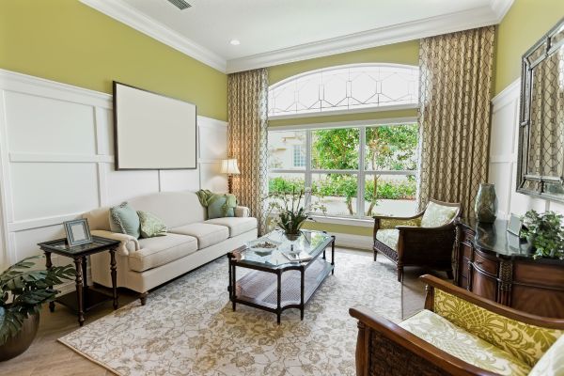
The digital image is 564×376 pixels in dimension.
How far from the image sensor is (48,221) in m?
2.69

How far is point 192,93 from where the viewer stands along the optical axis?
438 cm

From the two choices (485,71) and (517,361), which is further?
(485,71)

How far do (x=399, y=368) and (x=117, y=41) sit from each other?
4.13 meters

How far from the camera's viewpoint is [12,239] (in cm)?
246

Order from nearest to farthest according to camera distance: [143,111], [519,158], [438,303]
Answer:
[438,303] < [519,158] < [143,111]

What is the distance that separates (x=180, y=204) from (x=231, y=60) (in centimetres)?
276

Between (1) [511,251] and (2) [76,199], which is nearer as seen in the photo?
(1) [511,251]

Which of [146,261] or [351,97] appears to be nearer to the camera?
[146,261]

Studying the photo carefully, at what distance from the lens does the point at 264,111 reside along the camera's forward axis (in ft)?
15.9

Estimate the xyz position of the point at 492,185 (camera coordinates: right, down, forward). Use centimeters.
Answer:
(198, -2, 256)

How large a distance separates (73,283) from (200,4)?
345cm

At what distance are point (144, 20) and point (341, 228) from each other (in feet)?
13.5

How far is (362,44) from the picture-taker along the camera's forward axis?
13.3 feet

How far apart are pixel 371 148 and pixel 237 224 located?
246 cm

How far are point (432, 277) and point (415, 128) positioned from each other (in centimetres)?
310

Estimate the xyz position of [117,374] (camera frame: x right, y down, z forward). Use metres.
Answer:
(-1.07, 1.21, 1.75)

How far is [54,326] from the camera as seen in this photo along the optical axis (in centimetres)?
228

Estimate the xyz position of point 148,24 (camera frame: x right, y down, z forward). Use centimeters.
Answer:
(-175, -214, 356)

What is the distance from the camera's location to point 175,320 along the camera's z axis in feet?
7.79

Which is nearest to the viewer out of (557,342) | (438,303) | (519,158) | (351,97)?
(557,342)

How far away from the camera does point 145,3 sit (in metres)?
3.19

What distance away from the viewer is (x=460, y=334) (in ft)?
4.48
